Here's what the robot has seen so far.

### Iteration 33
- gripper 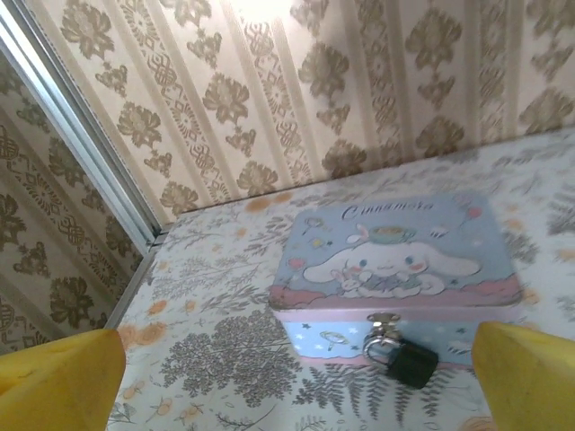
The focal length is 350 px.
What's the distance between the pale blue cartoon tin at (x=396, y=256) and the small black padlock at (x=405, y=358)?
Around 74 millimetres

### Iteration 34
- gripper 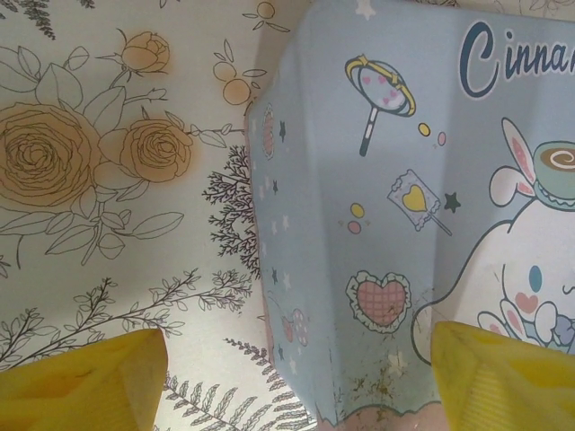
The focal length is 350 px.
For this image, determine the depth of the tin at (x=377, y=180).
Around 92 millimetres
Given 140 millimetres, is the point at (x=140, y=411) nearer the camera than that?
Yes
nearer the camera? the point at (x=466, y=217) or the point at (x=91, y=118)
The point at (x=466, y=217)

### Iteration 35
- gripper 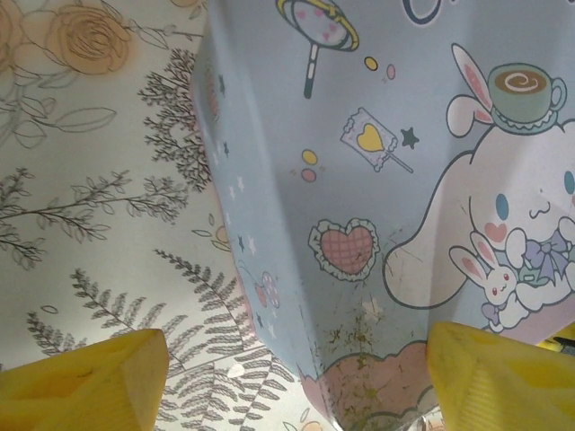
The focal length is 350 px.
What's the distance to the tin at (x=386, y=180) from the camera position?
Around 87 millimetres

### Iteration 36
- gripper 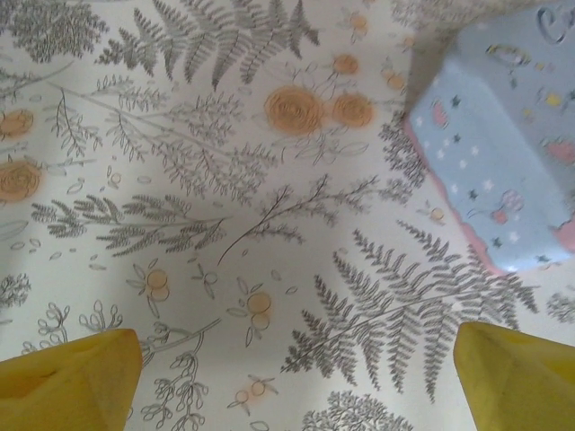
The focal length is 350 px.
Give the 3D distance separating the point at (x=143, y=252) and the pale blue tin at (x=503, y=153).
Around 196 millimetres
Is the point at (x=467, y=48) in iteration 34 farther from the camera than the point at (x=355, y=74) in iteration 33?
No
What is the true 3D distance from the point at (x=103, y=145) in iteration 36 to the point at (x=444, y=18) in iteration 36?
Around 277 millimetres
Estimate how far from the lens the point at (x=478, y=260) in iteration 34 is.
Around 106 millimetres
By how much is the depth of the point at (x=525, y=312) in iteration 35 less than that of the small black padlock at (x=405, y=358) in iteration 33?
144 millimetres
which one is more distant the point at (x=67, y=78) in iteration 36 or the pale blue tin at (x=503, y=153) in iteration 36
The point at (x=67, y=78) in iteration 36
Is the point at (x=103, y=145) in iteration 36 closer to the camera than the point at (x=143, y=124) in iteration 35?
No
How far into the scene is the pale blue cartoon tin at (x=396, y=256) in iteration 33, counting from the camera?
Around 272 millimetres
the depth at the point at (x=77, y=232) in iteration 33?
Around 490 millimetres
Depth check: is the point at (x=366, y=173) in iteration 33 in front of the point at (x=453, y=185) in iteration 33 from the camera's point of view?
No
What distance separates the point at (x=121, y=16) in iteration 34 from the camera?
Around 139 millimetres
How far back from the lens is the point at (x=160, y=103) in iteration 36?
Around 229 millimetres
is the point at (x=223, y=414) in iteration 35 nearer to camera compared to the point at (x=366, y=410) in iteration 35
No
